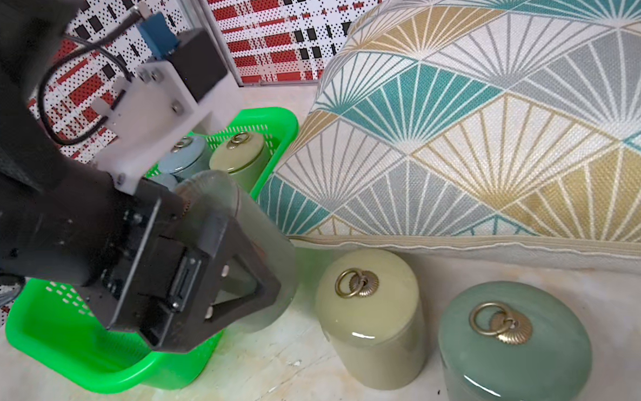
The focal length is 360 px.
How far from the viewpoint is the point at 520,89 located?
0.28 meters

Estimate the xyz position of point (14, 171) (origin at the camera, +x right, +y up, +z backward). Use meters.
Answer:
(-0.115, 0.010, -0.125)

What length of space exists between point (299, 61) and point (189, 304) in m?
0.70

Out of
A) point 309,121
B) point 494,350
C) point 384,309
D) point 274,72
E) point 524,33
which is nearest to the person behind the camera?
point 494,350

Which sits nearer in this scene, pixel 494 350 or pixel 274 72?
pixel 494 350

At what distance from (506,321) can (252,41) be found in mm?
749

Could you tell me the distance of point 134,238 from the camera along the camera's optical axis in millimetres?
162

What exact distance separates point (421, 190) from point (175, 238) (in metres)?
0.19

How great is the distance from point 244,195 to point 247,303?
61mm

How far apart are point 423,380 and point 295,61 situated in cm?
65.6

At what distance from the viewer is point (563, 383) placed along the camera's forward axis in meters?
0.21

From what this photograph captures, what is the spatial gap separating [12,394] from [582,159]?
0.64 meters

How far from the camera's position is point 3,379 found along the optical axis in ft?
1.42

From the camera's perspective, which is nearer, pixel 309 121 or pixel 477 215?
pixel 477 215

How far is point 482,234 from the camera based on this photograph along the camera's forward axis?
28.2 cm

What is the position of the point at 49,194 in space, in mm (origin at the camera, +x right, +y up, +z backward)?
(-115, 2, -141)

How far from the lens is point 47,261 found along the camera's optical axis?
14.5 cm

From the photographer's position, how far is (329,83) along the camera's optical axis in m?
0.39

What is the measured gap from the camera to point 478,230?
0.925 feet

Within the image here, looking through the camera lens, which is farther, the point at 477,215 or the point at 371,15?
the point at 371,15

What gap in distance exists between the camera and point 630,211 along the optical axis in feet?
0.80

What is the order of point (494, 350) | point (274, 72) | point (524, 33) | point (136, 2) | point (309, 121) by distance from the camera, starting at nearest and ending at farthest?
point (494, 350) → point (524, 33) → point (309, 121) → point (136, 2) → point (274, 72)

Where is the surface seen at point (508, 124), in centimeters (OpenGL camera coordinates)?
(12.8, 4.7, -27.5)
